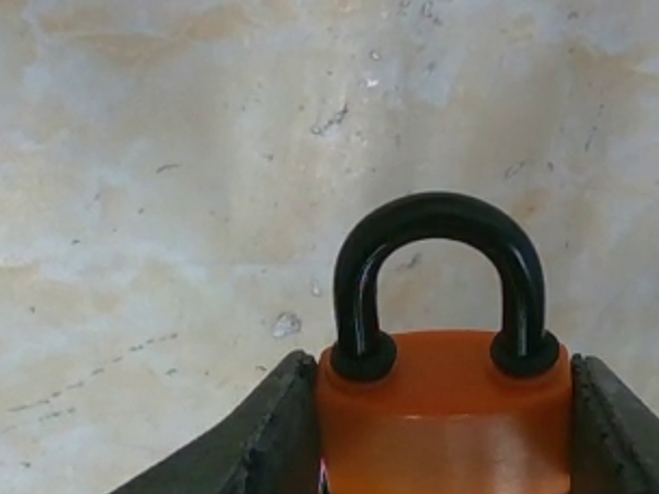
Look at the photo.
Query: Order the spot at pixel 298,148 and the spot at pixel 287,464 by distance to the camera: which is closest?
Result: The spot at pixel 287,464, I think.
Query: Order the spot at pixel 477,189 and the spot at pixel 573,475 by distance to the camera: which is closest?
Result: The spot at pixel 573,475, I think.
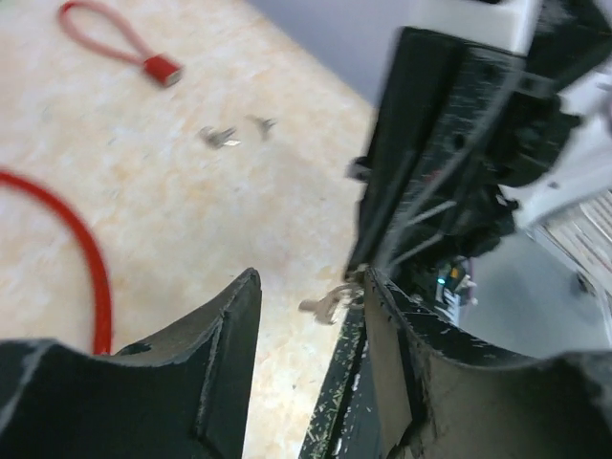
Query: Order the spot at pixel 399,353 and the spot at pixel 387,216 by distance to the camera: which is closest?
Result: The spot at pixel 399,353, I think.
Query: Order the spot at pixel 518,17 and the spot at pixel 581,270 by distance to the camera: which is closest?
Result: The spot at pixel 518,17, I think.
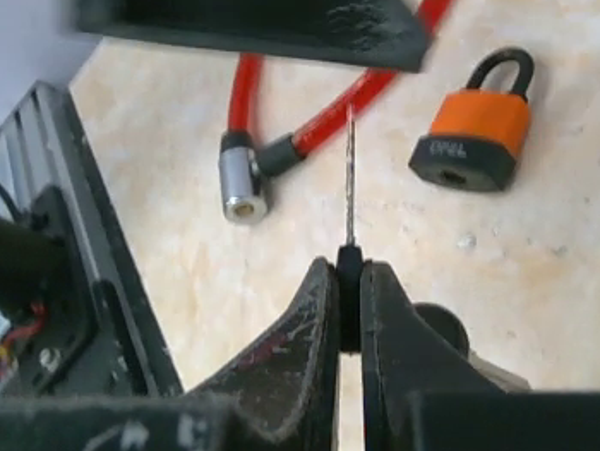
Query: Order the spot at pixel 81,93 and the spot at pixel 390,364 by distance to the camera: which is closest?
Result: The spot at pixel 390,364, I think.
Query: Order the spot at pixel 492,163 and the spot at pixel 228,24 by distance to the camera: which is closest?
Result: The spot at pixel 228,24, I think.
